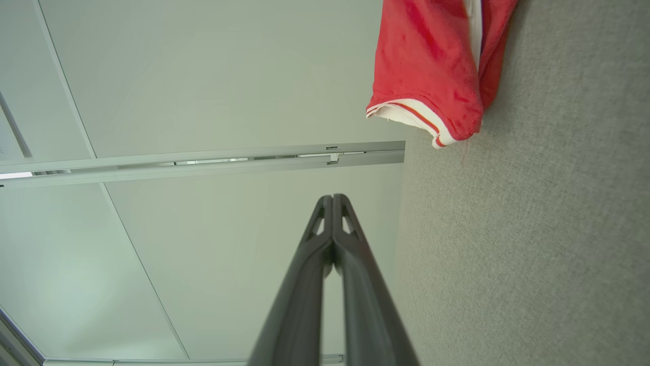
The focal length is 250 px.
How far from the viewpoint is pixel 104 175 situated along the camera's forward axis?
1.924 feet

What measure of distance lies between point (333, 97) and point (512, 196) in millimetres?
442

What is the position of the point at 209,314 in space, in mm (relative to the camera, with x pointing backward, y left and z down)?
(-745, 345, 407)

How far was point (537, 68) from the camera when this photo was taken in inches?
4.94

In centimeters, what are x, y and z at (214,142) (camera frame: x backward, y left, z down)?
(-55.2, 24.1, -8.5)

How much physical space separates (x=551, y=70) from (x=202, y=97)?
55.5cm

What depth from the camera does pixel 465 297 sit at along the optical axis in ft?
0.68

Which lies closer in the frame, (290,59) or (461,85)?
(461,85)

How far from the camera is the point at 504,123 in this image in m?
0.15

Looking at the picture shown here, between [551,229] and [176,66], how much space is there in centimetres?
61.0

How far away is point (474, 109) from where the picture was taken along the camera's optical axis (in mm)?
156

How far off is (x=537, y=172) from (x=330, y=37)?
0.48 m

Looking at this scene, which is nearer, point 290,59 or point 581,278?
point 581,278

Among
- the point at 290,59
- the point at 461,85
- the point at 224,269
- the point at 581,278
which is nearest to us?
the point at 581,278

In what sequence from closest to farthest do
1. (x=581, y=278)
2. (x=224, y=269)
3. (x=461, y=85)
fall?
(x=581, y=278) → (x=461, y=85) → (x=224, y=269)

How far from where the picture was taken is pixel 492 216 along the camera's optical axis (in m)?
0.17

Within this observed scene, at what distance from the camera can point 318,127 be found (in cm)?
56.0

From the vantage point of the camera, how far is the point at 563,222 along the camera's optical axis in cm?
12.0

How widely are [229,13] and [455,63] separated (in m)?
0.48

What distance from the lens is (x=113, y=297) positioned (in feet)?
2.38

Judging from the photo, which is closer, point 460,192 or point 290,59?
point 460,192

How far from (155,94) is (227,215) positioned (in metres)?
0.30

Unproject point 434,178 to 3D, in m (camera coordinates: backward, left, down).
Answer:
(-0.243, -0.109, -0.002)
